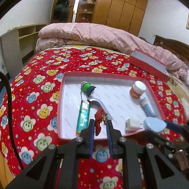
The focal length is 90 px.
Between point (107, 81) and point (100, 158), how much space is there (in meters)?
0.217

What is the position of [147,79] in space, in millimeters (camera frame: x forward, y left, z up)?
(357, -245, 73)

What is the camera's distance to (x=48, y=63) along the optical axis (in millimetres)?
337

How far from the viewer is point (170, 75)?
64.3 cm

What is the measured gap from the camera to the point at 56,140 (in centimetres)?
15.3

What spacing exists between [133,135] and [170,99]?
0.981ft

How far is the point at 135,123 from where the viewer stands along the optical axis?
18.0 centimetres

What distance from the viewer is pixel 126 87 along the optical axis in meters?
0.285

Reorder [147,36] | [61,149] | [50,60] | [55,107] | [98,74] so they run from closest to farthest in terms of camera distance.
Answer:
[61,149]
[55,107]
[98,74]
[50,60]
[147,36]

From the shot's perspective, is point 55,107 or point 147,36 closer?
point 55,107

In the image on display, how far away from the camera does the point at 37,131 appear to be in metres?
0.152

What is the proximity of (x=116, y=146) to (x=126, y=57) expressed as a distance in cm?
63.5

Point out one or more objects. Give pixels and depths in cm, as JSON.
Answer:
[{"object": "teal lighter", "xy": [83, 117], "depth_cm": 18.2}, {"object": "white plug adapter", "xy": [133, 124], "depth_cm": 17.6}]

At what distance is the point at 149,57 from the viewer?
0.514m

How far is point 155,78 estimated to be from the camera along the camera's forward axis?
41.3cm

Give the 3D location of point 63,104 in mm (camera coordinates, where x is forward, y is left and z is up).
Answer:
(204, 74, -24)

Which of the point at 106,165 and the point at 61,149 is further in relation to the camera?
the point at 106,165

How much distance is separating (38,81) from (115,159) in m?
0.299
